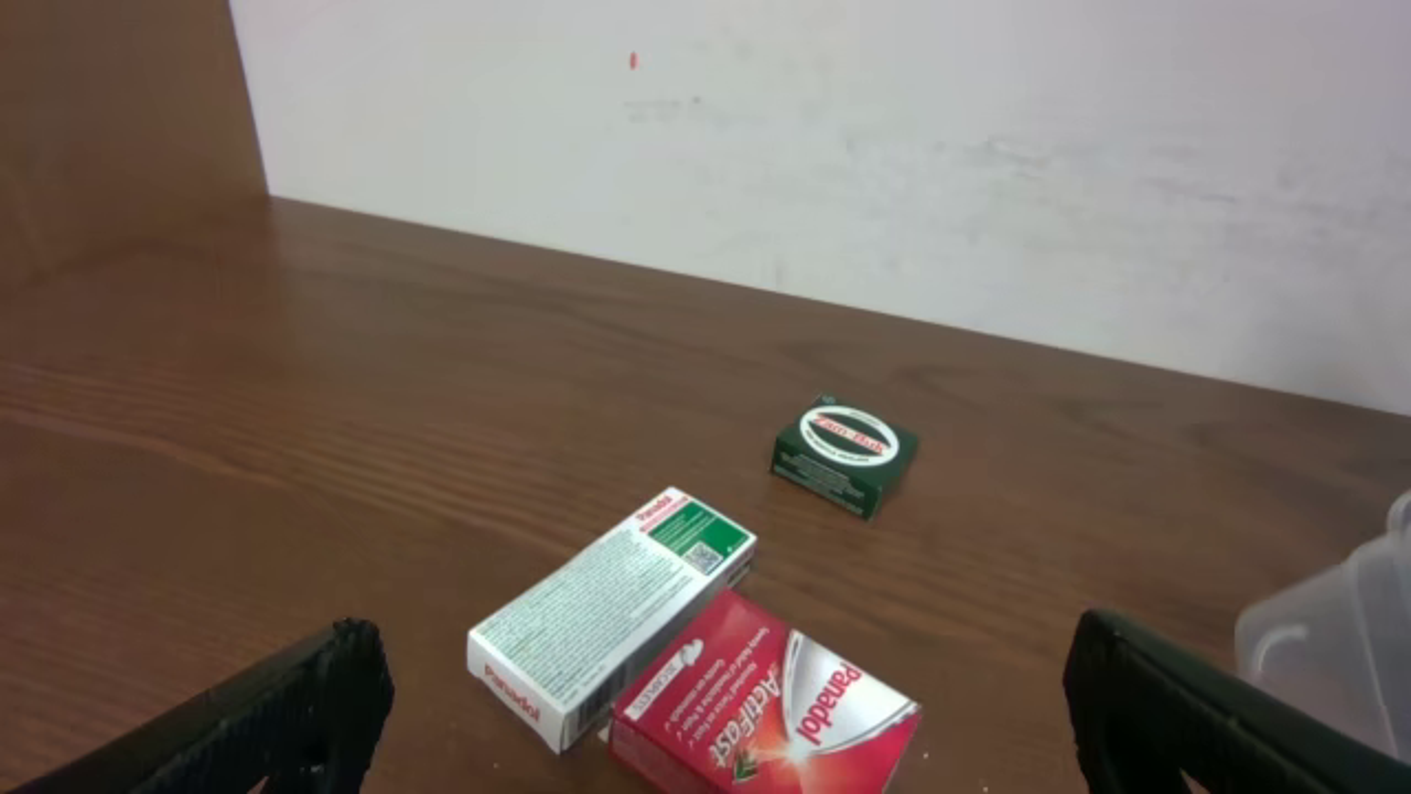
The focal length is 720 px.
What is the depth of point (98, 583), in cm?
29.2
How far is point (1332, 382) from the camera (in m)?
0.555
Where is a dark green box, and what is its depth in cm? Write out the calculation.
Location: (845, 453)
Edges: (790, 426), (896, 479)
Apparent size = √((896 − 790)² + (479 − 426)²) = 119 px
Actual size ≈ 6.4 cm
Distance = focal length × actual size ÷ apparent size = 720 × 6.4 ÷ 119 = 38.7 cm
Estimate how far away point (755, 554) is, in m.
0.351
